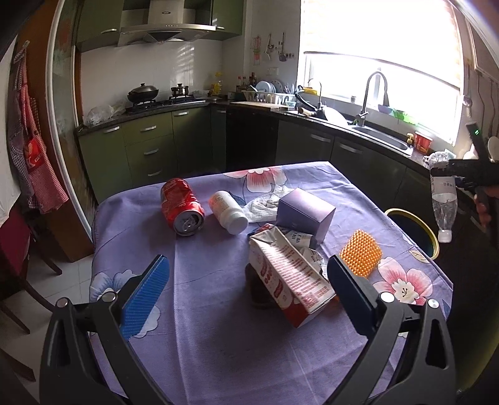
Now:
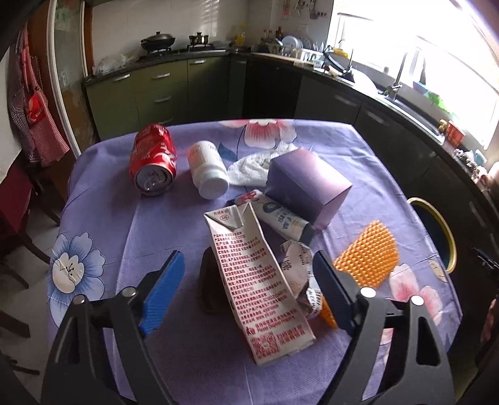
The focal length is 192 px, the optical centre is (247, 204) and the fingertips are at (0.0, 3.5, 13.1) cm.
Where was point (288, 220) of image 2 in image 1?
[299, 236]
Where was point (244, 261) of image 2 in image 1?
[283, 259]
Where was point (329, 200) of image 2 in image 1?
[322, 219]
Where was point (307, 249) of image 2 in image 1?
[315, 251]
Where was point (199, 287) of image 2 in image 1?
[247, 293]
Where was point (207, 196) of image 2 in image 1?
[233, 232]
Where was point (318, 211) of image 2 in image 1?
[317, 227]
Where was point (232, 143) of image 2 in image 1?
[238, 191]
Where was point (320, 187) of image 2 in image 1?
[315, 211]
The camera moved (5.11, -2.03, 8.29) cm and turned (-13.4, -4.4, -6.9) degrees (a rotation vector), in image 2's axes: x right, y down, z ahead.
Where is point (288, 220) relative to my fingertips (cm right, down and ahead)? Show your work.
Same point in image 1: (299, 236)
Lens distortion: small
Without the rotation = (299, 236) rotated by (13.4, 4.4, 6.9) degrees = (313, 198)
Shift in x = 313 - 288 = 25 px
Pixels from centre = 313 - 247 = 66 px
Depth = (focal length * move right - pixels from centre * move ahead) / shift = (192 * 5.11 - 66 * 8.29) / 25 = (981.12 - 547.14) / 25 = 433.98 / 25 = 17.4 cm
Right of the camera = (x - centre x) * depth / focal length = (288 - 247) * 17.4 / 192 = 3.7 cm
Down from the camera = (y - centre y) * depth / focal length = (220 - 204) * 17.4 / 192 = 1.4 cm
Offset = (right, down, depth) - fingertips = (3.7, 1.4, 17.4) - (0.0, 3.5, 13.1) = (3.7, -2.1, 4.3) cm
Between the fingers? no
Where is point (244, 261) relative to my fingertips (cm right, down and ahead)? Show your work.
Same point in image 1: (283, 259)
Lens distortion: small
Without the rotation = (283, 259) rotated by (13.4, 4.4, 6.9) degrees = (293, 218)
Shift in x = 293 - 244 = 49 px
Pixels from centre = 293 - 247 = 46 px
Depth = (focal length * move right - pixels from centre * move ahead) / shift = (192 * 5.11 - 46 * 8.29) / 49 = (981.12 - 381.34) / 49 = 599.78 / 49 = 12.2 cm
Right of the camera = (x - centre x) * depth / focal length = (244 - 247) * 12.2 / 192 = -0.2 cm
Down from the camera = (y - centre y) * depth / focal length = (261 - 204) * 12.2 / 192 = 3.6 cm
Offset = (right, down, depth) - fingertips = (-0.2, 3.6, 12.2) - (0.0, 3.5, 13.1) = (-0.2, 0.1, -0.9) cm
Between the fingers? yes
